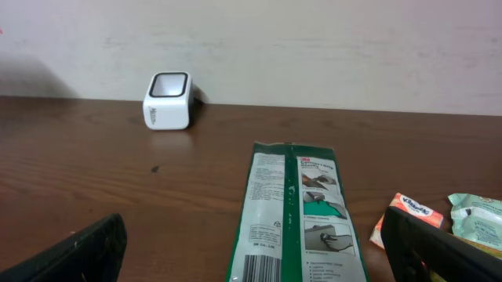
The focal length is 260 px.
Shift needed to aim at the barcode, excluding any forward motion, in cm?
1.3 cm right and 14.2 cm down
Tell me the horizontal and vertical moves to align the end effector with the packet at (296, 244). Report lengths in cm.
5.0 cm right and 14.1 cm down
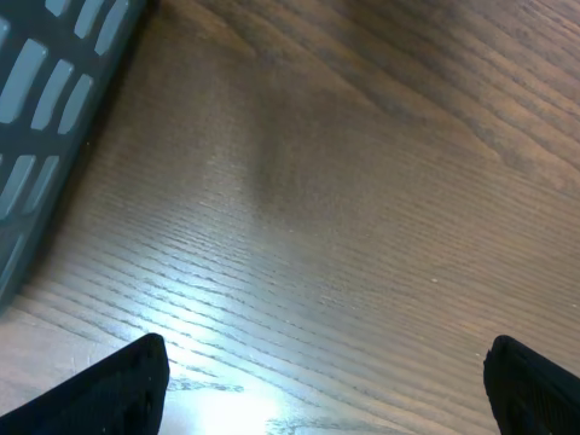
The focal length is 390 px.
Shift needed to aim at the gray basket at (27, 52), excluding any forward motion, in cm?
8.6 cm left and 6.6 cm up
